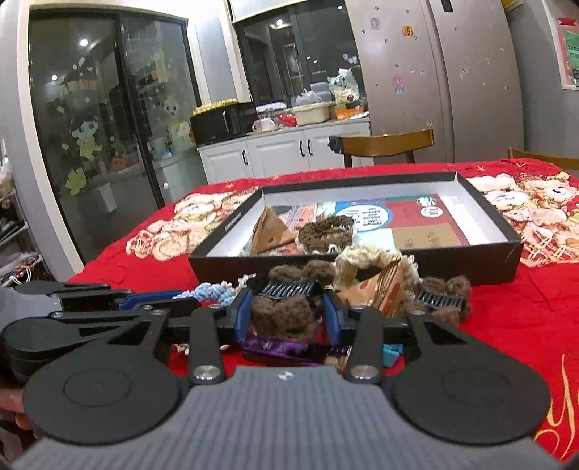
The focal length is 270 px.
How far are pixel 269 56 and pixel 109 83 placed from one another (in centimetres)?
135.7

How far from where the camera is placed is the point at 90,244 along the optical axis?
1.305m

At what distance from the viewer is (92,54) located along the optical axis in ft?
3.726

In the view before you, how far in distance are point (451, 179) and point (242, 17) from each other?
2429mm

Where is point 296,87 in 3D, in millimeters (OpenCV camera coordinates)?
(85, -1206, 2064)

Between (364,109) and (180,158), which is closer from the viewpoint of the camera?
(364,109)

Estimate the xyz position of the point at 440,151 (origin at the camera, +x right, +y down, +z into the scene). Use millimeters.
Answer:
(813, -412, 1211)

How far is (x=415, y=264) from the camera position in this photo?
0.593 feet

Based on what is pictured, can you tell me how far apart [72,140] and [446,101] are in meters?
2.069

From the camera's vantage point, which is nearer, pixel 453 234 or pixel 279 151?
pixel 453 234

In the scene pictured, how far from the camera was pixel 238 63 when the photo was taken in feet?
6.686

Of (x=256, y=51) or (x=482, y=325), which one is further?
(x=256, y=51)

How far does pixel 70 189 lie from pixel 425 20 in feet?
6.935

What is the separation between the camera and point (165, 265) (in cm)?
34.7

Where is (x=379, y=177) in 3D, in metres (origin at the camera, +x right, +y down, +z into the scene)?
(0.140, -0.079, 0.385)

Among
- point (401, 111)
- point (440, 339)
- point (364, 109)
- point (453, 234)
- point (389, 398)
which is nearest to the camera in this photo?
point (389, 398)

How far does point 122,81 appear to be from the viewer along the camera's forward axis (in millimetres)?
1432

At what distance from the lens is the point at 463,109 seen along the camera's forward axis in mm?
1063

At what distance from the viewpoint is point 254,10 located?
178.2 cm

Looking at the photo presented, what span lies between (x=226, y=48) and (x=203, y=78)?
356mm

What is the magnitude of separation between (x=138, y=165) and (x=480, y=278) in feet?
6.529

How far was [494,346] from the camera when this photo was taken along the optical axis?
131 mm

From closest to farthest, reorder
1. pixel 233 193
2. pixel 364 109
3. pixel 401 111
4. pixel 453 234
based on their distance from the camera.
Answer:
pixel 453 234, pixel 233 193, pixel 401 111, pixel 364 109
